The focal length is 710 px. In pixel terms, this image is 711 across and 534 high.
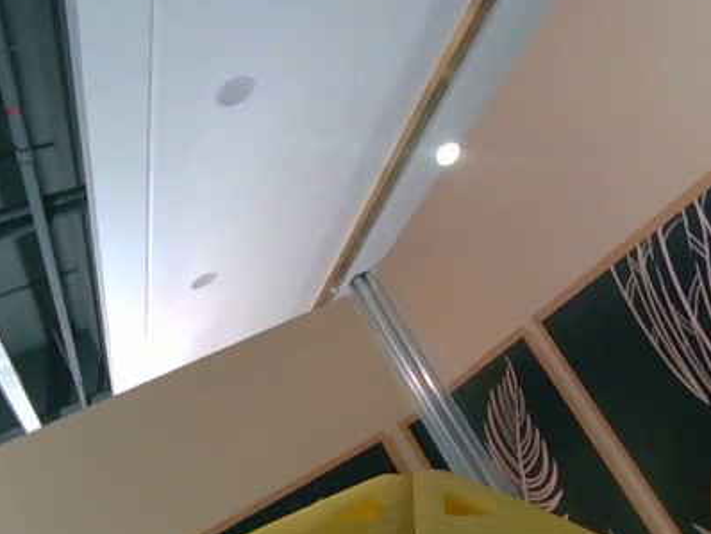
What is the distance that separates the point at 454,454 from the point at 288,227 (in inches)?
105.00

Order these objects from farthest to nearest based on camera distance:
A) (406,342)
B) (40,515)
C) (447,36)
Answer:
(447,36), (406,342), (40,515)

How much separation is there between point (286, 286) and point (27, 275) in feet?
4.920

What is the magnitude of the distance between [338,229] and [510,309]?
10.303 ft

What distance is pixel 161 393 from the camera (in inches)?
35.67

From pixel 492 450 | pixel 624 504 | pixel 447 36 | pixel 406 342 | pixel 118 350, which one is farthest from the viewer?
pixel 118 350

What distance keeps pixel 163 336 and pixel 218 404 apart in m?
3.100

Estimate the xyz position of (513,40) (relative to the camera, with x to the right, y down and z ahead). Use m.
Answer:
(0.709, -1.015, 3.096)

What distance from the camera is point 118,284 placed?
3131 mm

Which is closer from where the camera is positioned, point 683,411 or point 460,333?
point 683,411

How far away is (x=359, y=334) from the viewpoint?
1019mm

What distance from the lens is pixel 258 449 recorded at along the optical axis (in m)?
0.912

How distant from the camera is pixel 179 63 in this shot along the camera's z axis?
213.2cm

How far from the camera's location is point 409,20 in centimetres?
257.2

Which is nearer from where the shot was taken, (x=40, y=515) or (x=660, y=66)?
(x=660, y=66)

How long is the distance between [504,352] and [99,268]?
240.4 cm

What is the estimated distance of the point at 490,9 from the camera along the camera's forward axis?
2762mm

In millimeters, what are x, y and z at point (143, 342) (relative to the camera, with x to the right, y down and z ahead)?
(-1112, 395, 3798)

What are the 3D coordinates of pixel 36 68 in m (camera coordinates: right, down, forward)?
(-1.303, -0.813, 2.932)

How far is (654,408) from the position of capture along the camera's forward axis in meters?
0.660

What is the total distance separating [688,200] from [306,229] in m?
3.170

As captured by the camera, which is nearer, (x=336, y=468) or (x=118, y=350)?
(x=336, y=468)

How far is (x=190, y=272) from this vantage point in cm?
339.0
